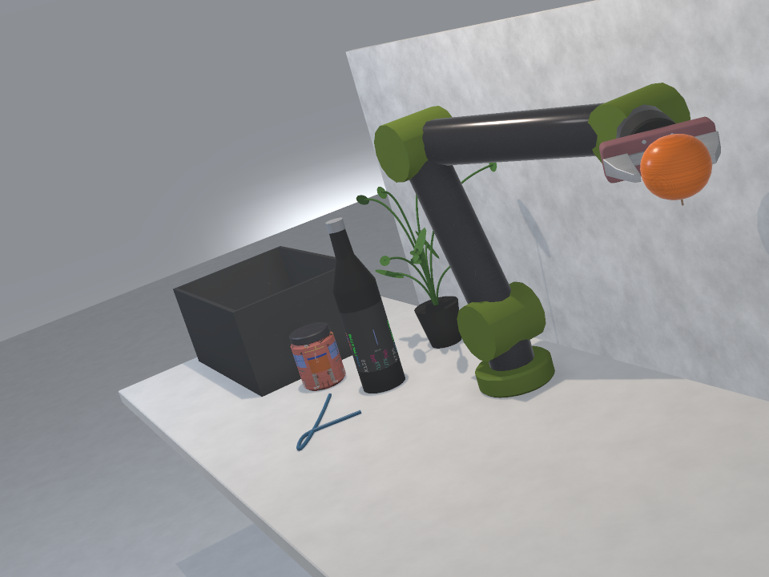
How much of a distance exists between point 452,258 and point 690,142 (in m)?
0.52

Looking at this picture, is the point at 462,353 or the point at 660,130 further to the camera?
the point at 462,353

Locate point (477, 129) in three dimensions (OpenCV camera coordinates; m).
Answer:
(0.137, -0.233, 1.515)

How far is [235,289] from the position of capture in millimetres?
2258

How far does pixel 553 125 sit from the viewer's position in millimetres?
1442

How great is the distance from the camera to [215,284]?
7.337ft

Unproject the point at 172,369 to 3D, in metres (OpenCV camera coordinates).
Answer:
(-0.459, 0.176, 2.242)

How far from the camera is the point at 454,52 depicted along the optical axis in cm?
197.2

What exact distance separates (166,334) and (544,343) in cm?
361.1

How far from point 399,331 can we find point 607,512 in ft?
2.94

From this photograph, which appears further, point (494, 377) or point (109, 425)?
point (109, 425)

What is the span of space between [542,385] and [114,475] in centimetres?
230.3

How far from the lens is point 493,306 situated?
1.57 m

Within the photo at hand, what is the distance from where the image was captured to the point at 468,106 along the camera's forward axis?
6.572 ft

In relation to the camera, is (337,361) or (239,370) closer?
(337,361)

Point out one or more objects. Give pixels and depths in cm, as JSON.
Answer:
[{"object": "jar", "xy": [317, 357], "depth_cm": 183.3}]

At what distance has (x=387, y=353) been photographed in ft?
5.74

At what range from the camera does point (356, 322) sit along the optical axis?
5.671ft
